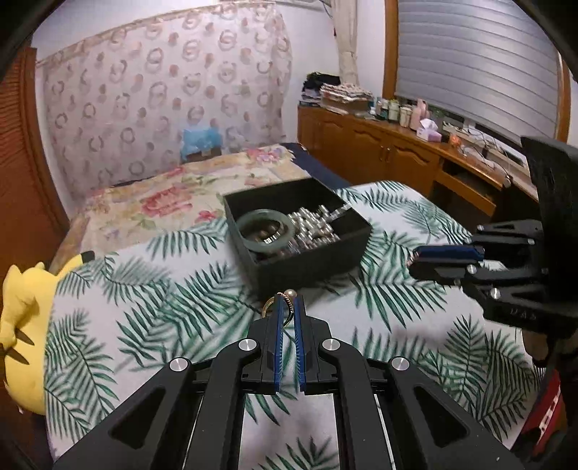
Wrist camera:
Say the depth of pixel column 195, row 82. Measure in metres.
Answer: 1.37 m.
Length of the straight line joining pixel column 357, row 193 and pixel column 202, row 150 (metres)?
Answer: It comes to 1.63 m.
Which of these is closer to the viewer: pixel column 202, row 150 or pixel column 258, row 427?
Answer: Pixel column 258, row 427 is closest.
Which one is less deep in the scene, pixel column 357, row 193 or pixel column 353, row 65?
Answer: Closer: pixel column 357, row 193
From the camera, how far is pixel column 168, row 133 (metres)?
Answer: 1.53 m from the camera.
